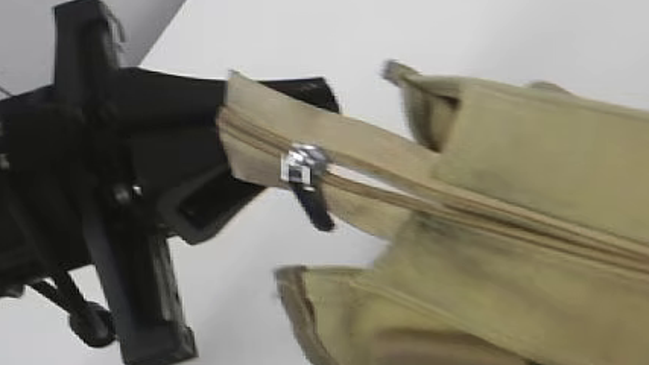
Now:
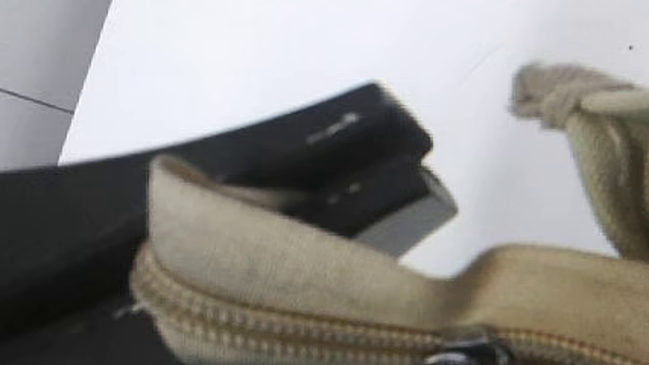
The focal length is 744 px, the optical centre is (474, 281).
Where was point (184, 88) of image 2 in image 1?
hidden
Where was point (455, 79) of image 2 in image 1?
hidden
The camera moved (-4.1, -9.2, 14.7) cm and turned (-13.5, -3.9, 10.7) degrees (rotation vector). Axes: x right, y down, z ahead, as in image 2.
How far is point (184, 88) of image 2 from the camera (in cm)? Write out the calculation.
Match in image 1: hidden, so can't triangulate
Depth by eye ≈ 42.6 cm
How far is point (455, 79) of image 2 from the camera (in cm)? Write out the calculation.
Match in image 1: hidden, so can't triangulate
Depth by eye ≈ 32.6 cm
